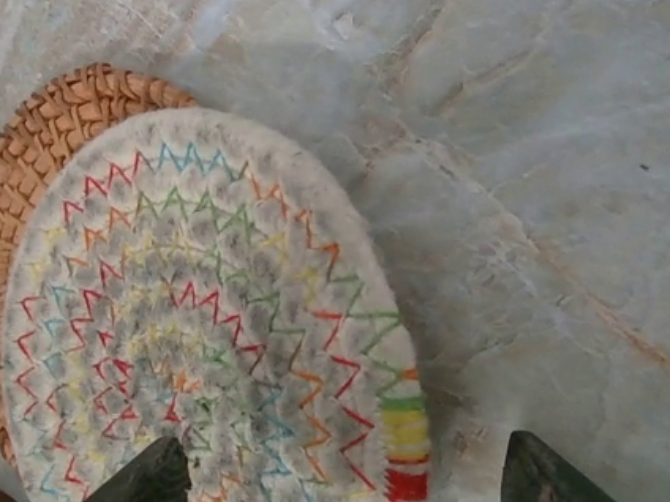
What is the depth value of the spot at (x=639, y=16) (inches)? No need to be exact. 3 in or so.
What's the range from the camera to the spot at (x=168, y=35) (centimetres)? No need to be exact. It's 13 cm away.
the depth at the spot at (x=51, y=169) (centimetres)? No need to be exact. About 14 cm from the camera.
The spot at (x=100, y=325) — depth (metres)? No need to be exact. Depth: 0.13 m.
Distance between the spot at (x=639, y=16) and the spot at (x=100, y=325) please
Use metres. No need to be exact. Approximately 0.11 m.
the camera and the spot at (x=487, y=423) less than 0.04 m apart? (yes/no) no
